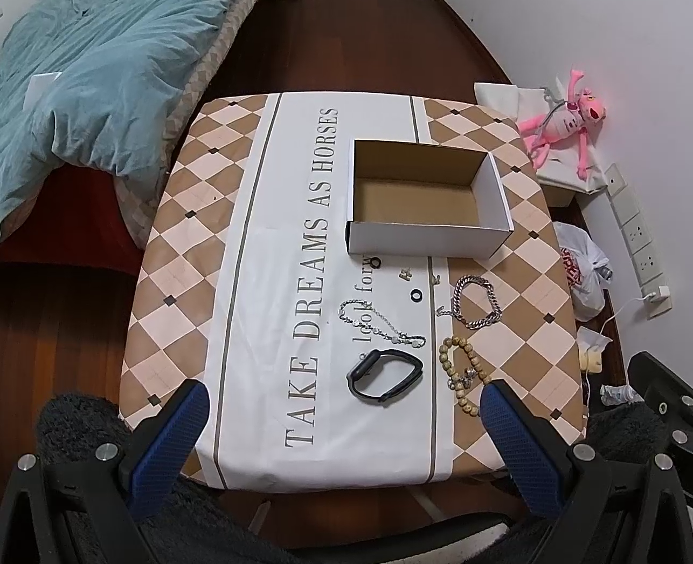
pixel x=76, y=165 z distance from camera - 36.8cm
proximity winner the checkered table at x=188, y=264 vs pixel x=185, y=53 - The checkered table at x=188, y=264
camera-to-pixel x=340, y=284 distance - 37.2cm
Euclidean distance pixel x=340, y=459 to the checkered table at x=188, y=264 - 28.6cm
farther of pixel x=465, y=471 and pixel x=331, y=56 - Pixel x=331, y=56
